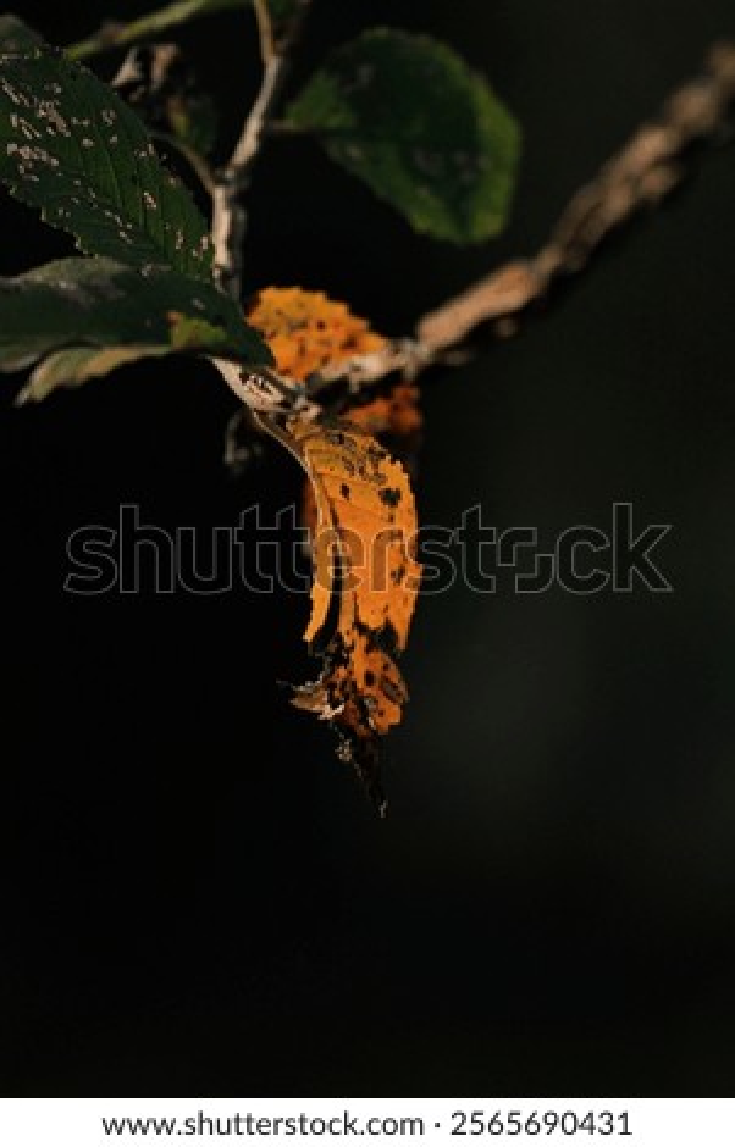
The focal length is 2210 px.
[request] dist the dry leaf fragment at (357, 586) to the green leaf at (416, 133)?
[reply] 109 millimetres
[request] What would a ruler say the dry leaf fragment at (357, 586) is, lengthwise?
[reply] 55 millimetres
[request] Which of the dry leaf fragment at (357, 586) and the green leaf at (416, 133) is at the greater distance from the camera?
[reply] the green leaf
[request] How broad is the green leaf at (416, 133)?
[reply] 27 millimetres
